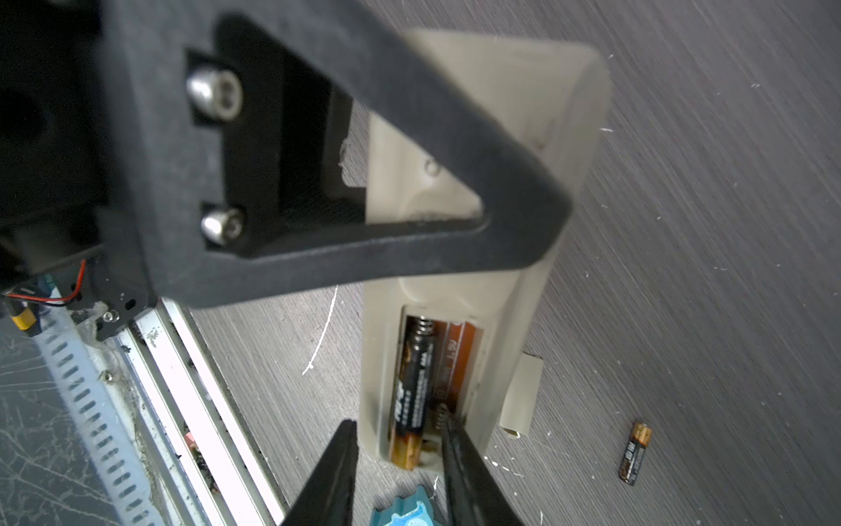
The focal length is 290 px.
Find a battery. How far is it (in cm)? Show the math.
Position in the image: (641, 435)
Opposite edges: (624, 481), (644, 424)
Apparent size = √((644 - 624)² + (481 - 424)²) = 60 px
Actual size ≈ 4.4 cm
Depth = focal length · actual size / apparent size = 290 · 4.4 / 60 = 21.3 cm
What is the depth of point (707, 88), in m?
0.24
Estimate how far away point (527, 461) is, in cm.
23.4
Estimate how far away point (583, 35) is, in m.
0.24
